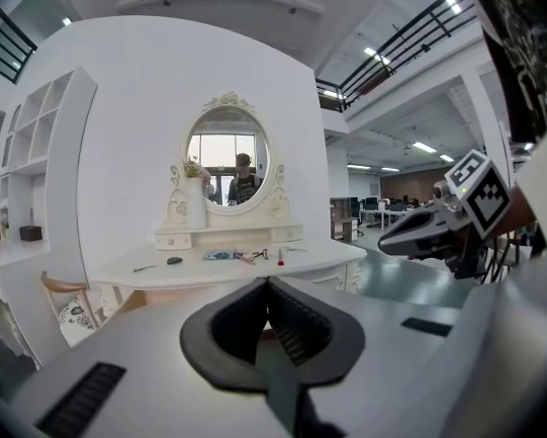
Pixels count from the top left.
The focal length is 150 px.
Input: Which one is closer to the lens, the spot at pixel column 337, row 175 or the spot at pixel column 288, row 126, in this image?
Output: spot at pixel column 288, row 126
Input: Which is closest to the camera between the spot at pixel column 236, row 99 and the spot at pixel column 366, row 280?
Output: spot at pixel column 236, row 99
Input: Find the distance between the spot at pixel column 288, row 126 and the spot at pixel column 236, row 99. (Unit: meters) Number only.
Output: 0.357
Input: In three-dimensional space, how far apart are the spot at pixel column 196, row 170 and the spot at pixel column 354, row 112 (meters)? Number only.
Output: 3.527
Input: How much farther from the camera is the spot at pixel column 255, row 209 than the spot at pixel column 196, row 170 (meters)? Number only.
Output: 0.203
Input: Distance of the spot at pixel column 366, row 280 relative to the spot at pixel column 255, row 209 (meters)? Number only.
Output: 2.054
